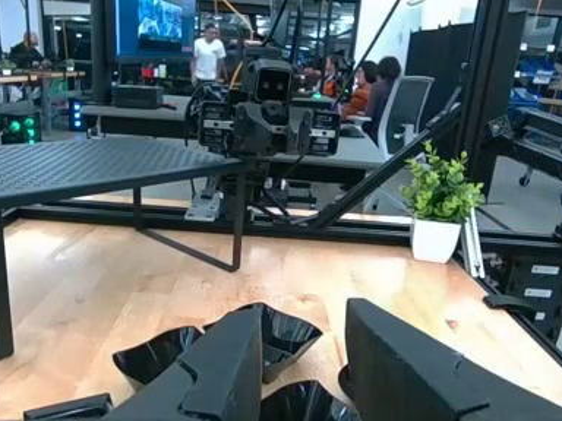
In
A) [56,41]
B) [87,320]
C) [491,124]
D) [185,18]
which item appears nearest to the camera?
[87,320]

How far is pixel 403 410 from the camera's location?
0.074 m

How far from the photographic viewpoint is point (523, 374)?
19.08 inches

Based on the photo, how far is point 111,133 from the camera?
4.068 feet

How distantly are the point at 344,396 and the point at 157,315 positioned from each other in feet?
0.757

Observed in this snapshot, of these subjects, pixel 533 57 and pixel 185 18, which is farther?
pixel 533 57

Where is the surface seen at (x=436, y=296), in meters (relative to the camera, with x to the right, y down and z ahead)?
(0.209, 0.116, 0.647)

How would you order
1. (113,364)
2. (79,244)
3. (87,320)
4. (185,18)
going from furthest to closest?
1. (185,18)
2. (79,244)
3. (87,320)
4. (113,364)

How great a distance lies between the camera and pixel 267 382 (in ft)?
1.408

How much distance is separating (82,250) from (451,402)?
700 mm

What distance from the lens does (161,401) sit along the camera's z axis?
2.39 inches

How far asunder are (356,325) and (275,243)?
0.693m

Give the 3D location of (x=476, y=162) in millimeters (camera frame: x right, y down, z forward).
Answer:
(316, -76, 790)

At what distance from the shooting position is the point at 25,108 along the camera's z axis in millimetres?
3918

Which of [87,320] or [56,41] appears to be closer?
[87,320]

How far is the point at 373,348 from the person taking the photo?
8.5 cm

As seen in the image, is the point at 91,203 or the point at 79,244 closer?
the point at 79,244

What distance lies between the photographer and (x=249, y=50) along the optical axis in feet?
2.116

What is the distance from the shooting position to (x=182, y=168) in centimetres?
53.9

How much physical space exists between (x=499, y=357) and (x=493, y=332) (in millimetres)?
56

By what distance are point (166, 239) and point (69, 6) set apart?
4.182 meters

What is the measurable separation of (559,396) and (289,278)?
33.5 centimetres

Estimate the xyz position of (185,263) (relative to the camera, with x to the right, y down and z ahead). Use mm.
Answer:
(-139, 77, 673)
